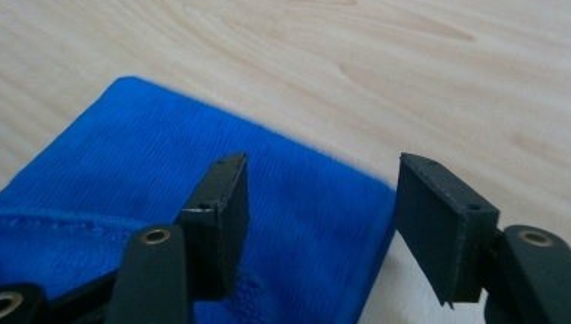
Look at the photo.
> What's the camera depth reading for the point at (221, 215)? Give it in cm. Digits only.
6.9
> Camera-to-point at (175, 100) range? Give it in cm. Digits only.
16.9
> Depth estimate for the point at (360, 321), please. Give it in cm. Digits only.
11.9
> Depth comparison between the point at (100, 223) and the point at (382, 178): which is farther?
point at (382, 178)
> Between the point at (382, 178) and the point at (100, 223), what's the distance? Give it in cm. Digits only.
11.4
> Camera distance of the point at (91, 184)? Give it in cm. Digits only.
14.3
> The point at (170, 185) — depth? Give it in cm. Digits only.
13.3
